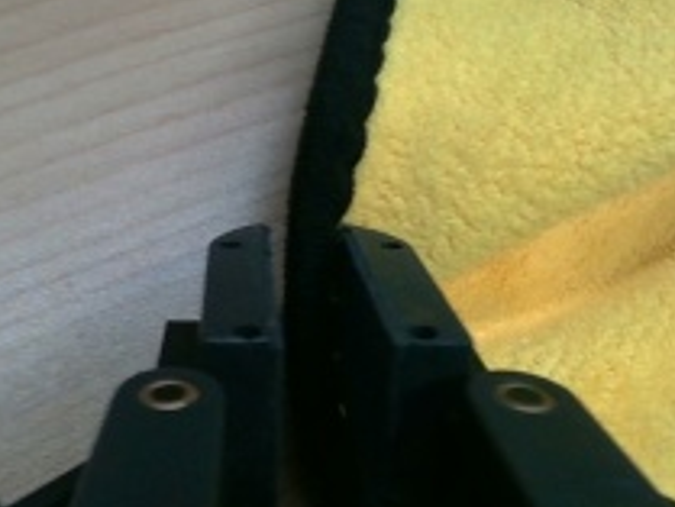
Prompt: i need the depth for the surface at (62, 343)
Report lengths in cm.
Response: 11.0 cm

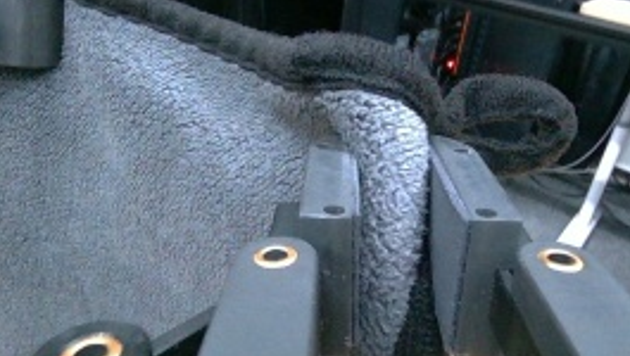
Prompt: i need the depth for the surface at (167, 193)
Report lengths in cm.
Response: 13.9 cm

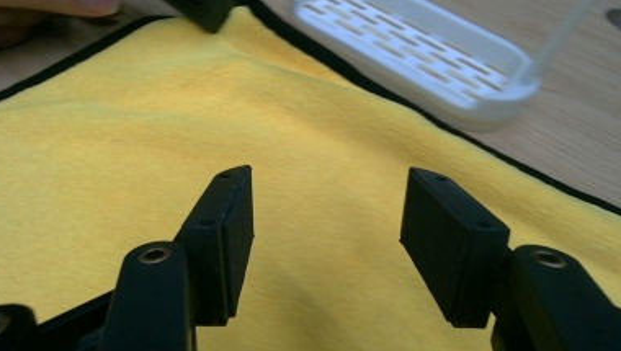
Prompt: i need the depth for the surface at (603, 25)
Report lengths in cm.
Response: 30.8 cm

